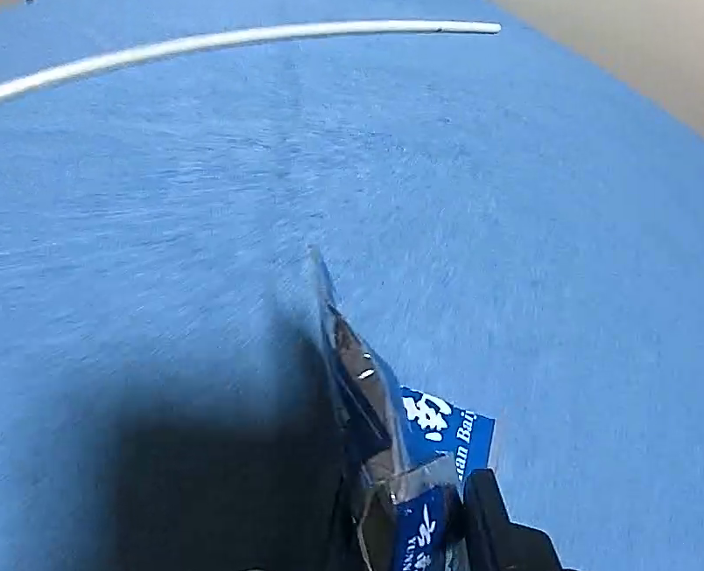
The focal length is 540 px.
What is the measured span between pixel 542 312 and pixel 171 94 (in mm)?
201

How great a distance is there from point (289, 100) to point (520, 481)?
205 millimetres

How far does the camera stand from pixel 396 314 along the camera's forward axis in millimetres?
181

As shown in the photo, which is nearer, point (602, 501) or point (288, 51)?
point (602, 501)

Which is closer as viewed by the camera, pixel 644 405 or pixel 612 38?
pixel 644 405

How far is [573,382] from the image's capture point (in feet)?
0.58

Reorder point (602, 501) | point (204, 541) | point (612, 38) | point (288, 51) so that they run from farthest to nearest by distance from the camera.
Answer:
point (612, 38), point (288, 51), point (602, 501), point (204, 541)

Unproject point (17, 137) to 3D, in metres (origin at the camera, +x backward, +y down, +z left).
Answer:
(-0.211, -0.073, 0.156)

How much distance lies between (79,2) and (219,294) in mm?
295

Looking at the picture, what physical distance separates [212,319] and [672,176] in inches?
11.77

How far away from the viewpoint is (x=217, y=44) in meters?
0.29

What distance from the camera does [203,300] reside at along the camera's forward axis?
0.561 feet

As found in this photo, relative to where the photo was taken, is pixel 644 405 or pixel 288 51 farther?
pixel 288 51

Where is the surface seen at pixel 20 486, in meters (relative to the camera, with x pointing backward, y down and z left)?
(-0.120, 0.051, 0.092)

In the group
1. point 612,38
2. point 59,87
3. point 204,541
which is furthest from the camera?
point 612,38

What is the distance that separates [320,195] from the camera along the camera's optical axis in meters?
0.21

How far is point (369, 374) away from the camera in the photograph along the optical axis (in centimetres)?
12.3

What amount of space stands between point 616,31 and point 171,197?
485 millimetres

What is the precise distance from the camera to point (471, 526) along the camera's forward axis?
0.09 meters

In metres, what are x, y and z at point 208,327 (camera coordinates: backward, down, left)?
(-0.164, 0.012, 0.045)

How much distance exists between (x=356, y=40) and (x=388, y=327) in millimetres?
225

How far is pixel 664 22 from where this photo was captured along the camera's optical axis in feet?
1.46

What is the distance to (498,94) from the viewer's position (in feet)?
1.02
